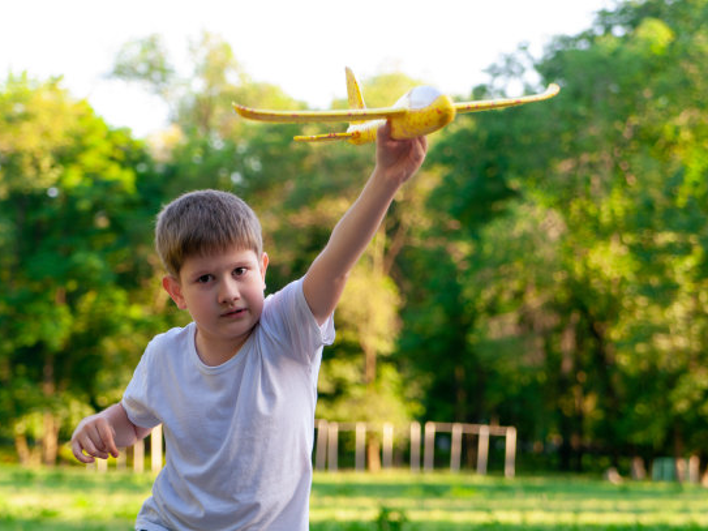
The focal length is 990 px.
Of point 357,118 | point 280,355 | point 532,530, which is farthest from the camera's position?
point 532,530

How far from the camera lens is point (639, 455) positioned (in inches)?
1369

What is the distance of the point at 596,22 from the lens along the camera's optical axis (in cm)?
3074

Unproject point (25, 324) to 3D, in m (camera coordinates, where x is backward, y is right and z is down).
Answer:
(-30.17, -10.10, 1.80)

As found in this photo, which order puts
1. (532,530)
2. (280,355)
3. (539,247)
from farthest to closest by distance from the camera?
(539,247) > (532,530) > (280,355)

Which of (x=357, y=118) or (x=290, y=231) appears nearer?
(x=357, y=118)

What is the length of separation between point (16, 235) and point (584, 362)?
19.4 m

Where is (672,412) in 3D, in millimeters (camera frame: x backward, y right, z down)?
(-26645, 8540, 3956)

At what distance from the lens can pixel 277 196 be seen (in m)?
32.9

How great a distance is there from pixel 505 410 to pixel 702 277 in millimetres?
18109

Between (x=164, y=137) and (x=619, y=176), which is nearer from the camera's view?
(x=619, y=176)

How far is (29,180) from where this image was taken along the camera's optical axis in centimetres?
3031

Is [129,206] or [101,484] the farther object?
[129,206]

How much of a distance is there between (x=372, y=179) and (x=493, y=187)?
93.9 feet

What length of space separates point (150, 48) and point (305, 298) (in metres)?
39.9

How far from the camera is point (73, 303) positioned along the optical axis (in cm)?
3195

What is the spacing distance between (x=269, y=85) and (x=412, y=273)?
33.2ft

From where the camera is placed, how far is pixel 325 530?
6.90 m

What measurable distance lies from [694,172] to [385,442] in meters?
13.1

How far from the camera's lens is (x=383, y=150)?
7.92 ft

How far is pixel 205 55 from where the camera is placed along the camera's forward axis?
132ft

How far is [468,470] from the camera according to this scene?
34665 mm

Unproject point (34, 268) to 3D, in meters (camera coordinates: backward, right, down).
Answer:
(-29.84, -9.71, 0.08)
